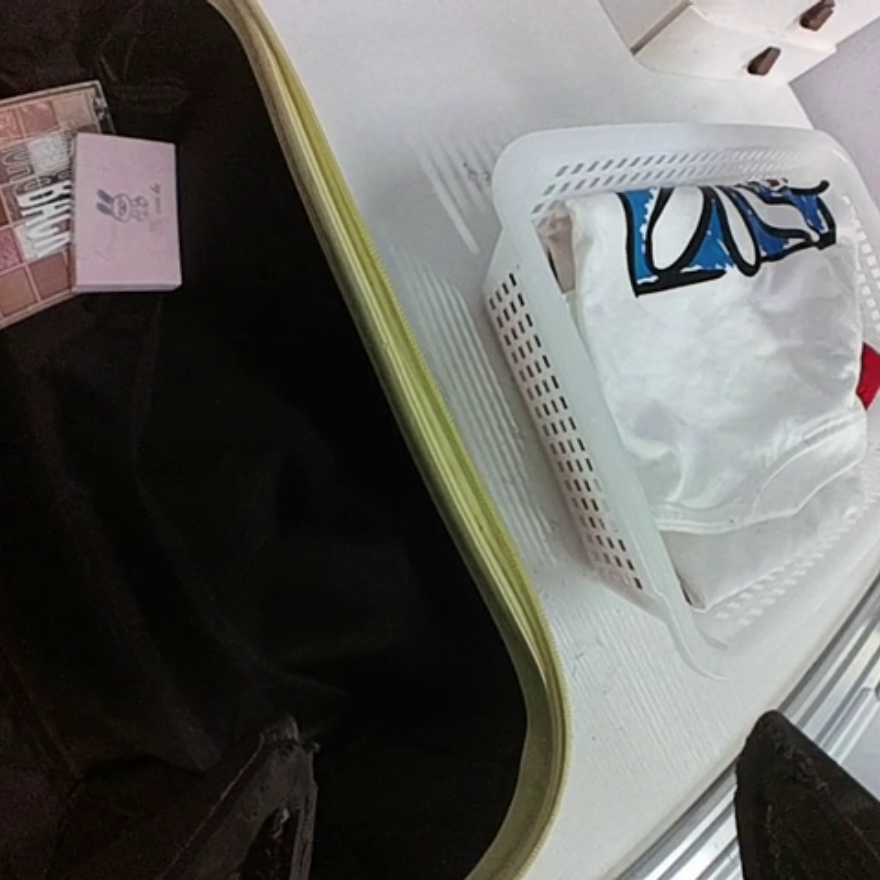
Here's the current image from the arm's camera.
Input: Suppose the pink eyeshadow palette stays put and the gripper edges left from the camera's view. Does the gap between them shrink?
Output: yes
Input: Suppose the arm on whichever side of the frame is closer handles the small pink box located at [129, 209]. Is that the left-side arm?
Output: yes
